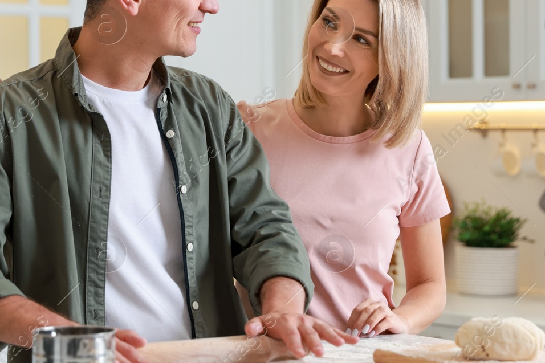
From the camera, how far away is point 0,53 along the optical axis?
2.94 m

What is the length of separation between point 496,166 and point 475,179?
0.10 metres

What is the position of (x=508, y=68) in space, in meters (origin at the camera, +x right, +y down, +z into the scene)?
(0.69, -0.33, 2.93)

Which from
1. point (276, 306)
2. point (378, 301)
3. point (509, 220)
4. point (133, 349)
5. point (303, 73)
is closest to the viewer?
point (133, 349)

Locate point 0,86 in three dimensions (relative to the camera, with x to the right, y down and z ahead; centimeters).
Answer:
(-41, -14, 146)

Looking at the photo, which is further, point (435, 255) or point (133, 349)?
point (435, 255)

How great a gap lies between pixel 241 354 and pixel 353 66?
724mm

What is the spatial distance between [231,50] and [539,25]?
1060 mm

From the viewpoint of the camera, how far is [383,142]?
6.22 ft

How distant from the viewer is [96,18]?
1.55m

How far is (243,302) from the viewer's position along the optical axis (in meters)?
1.76

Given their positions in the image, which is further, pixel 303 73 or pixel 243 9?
pixel 243 9

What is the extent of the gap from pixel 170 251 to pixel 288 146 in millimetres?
472

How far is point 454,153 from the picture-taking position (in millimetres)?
3444

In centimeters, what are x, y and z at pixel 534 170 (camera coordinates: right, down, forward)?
(84, -4, 323)

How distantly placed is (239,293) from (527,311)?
1.32 metres

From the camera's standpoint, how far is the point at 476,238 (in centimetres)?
318

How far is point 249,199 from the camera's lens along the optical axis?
5.24ft

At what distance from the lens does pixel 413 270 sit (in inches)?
76.8

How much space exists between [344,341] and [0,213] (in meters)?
0.50

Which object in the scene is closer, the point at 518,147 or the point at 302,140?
the point at 302,140

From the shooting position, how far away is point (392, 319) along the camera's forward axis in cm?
161

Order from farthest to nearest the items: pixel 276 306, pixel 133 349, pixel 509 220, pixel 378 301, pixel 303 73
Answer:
pixel 509 220, pixel 303 73, pixel 378 301, pixel 276 306, pixel 133 349
